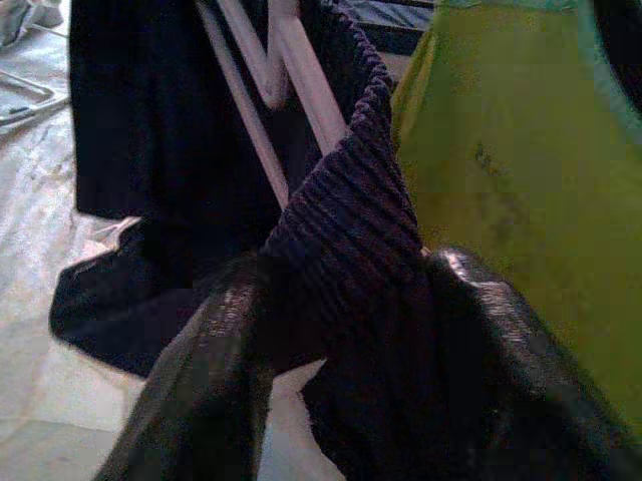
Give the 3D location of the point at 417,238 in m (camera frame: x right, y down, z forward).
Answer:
(0.020, 0.001, 0.086)

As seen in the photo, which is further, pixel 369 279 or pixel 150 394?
pixel 369 279

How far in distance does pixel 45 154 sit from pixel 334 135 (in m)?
1.34

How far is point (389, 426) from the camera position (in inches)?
3.76

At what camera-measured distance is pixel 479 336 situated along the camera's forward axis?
0.07 meters

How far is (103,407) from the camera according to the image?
764 mm

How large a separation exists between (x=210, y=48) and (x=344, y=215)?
158mm

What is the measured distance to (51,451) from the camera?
71.9cm

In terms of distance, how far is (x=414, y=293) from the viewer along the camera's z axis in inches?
3.33

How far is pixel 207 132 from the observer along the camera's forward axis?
0.22 meters

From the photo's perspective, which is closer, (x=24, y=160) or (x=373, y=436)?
(x=373, y=436)

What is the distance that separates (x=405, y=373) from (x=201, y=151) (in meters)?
0.17

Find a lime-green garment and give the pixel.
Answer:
(512,170)

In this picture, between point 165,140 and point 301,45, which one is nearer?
point 301,45

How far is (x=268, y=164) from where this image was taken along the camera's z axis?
16.6cm

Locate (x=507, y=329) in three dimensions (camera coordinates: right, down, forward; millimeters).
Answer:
(29, 15, 64)

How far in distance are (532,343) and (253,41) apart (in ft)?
0.42

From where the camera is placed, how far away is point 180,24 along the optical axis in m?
0.20
